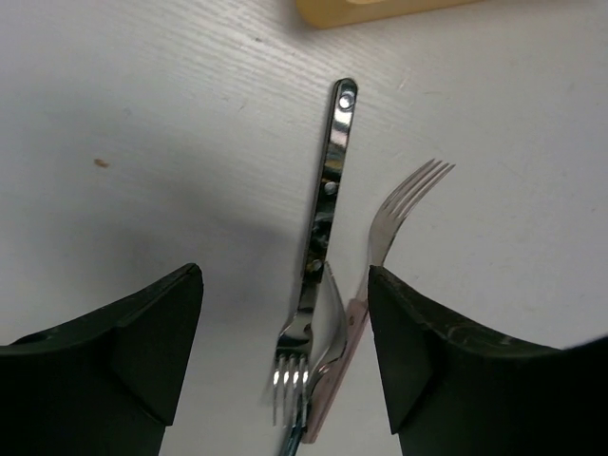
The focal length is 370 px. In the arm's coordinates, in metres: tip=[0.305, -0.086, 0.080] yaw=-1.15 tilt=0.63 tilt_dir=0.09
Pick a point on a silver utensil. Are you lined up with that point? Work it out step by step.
Silver utensil: pixel (294, 344)
Going straight down, the gripper lands at: (260, 226)
Gap right in the picture: about 0.020 m
Gap up in the picture: about -0.081 m
Picture right, in the arm's axes = (cos(yaw), sin(yaw)) = (cos(-1.15), sin(-1.15)) = (0.408, -0.913)
Picture up, in the arm's axes = (-sin(yaw), cos(yaw)) = (0.913, 0.408)
Move = gap right * picture right + gap up * picture up = 0.020 * (0.408, -0.913) + (-0.081) * (0.913, 0.408) = (-0.066, -0.051) m
Target = tip + move = (0.305, -0.086) + (-0.066, -0.051) = (0.239, -0.137) m
Length of the move = sqrt((-0.066)^2 + (-0.051)^2) = 0.083 m
Lined up (within 0.02 m)? 0.083 >= 0.02, so no
